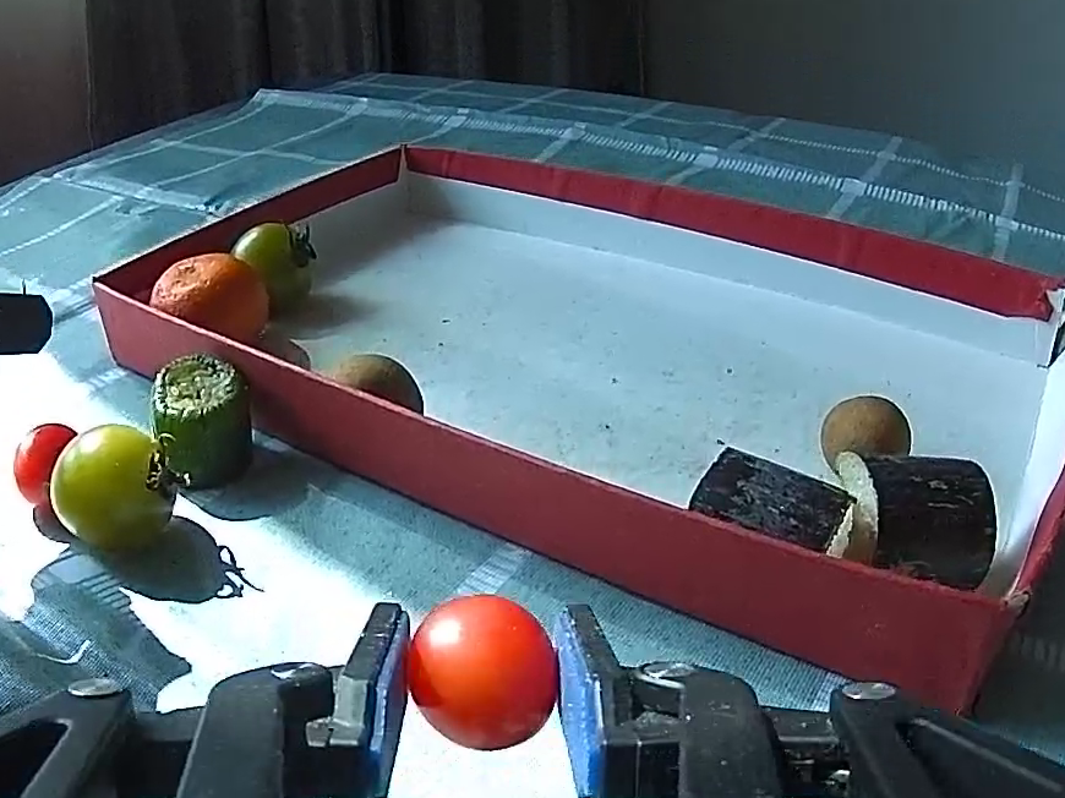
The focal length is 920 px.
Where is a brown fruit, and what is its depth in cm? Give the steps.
Location: (375, 380)
Opposite edges: (336, 361), (420, 391)
Size in the image = √((420 − 336)² + (391 − 361)²) = 89 px
Actual size ≈ 2.6 cm
Depth = focal length × actual size ÷ size in the image = 920 × 2.6 ÷ 89 = 26.9 cm
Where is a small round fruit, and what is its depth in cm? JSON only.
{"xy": [864, 428], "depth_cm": 23.9}
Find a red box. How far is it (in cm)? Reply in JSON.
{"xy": [552, 536], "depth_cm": 22.4}
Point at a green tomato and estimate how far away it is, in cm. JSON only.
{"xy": [112, 484], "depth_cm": 22.7}
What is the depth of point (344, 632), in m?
0.213
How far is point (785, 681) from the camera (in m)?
0.191
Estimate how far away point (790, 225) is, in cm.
34.5
